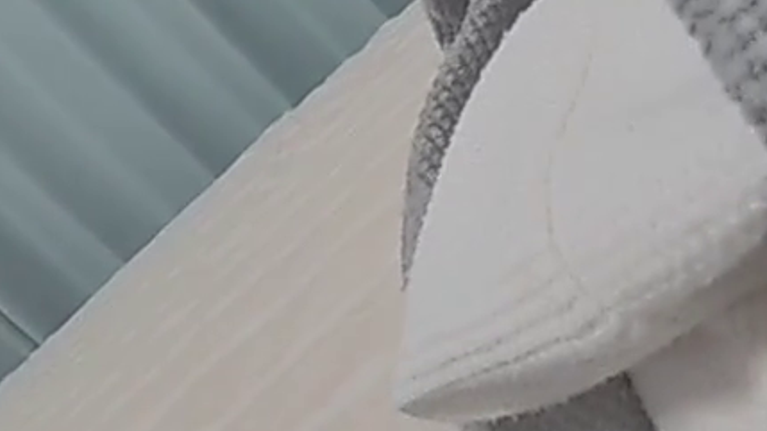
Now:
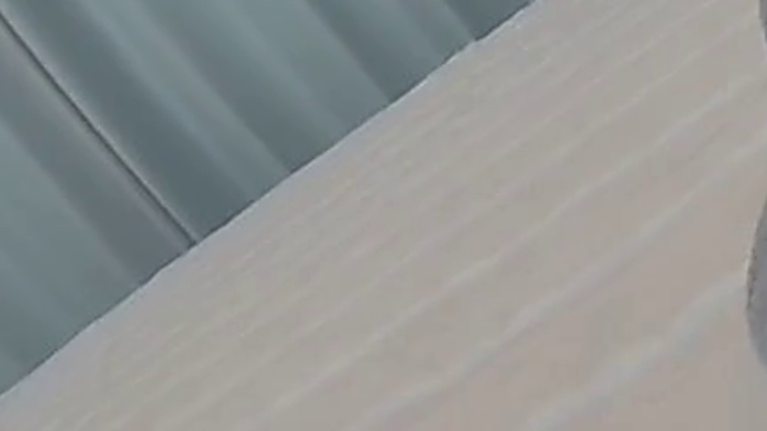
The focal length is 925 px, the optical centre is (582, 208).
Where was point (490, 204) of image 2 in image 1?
[279, 258]
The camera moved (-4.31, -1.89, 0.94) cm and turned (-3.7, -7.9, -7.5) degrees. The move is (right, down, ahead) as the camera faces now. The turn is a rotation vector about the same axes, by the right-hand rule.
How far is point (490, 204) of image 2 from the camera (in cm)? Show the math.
Same point in image 1: (279, 258)
Lens distortion: too large to triangulate
Depth ≈ 46.1 cm
